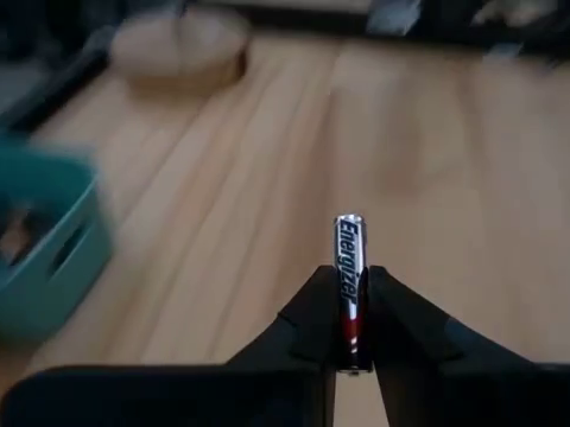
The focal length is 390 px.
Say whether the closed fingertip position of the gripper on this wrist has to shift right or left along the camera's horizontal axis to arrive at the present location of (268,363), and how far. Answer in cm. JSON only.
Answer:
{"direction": "left", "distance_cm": 2.1}

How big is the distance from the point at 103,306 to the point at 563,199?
327 millimetres

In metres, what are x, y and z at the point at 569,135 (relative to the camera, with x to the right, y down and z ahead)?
(0.260, -0.071, 0.330)

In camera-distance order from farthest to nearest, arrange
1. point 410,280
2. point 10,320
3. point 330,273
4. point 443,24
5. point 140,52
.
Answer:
point 443,24, point 140,52, point 410,280, point 10,320, point 330,273

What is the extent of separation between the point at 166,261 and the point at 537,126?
344mm

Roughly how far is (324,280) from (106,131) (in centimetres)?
32.3

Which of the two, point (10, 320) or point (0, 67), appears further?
point (0, 67)

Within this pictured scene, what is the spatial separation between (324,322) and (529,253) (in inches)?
9.15

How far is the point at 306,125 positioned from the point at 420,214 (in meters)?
0.14

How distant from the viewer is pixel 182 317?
22.5cm

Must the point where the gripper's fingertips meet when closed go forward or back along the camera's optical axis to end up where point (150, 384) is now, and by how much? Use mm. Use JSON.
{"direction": "back", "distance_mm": 73}

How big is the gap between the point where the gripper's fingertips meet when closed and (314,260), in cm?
14.0

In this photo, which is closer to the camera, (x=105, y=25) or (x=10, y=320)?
(x=10, y=320)

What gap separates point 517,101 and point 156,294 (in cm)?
37.8

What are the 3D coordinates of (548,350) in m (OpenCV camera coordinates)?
(0.145, 0.075, 0.198)

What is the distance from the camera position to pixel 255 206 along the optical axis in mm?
283

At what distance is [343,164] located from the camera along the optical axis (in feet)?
1.03

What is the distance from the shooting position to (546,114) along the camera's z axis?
1.166 ft

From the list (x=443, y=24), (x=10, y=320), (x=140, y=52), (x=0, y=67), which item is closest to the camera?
(x=10, y=320)

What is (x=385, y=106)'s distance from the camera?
1.218ft

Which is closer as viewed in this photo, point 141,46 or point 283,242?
point 283,242

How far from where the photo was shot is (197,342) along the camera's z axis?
21.4 cm

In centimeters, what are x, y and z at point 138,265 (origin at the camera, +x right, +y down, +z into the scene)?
(-9.3, 3.3, 25.2)

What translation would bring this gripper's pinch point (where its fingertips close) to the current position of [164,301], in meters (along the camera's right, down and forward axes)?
(-0.089, 0.032, 0.124)

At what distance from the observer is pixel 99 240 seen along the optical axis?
0.769ft

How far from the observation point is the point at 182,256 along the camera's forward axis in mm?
255

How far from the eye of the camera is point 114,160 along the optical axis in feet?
1.07
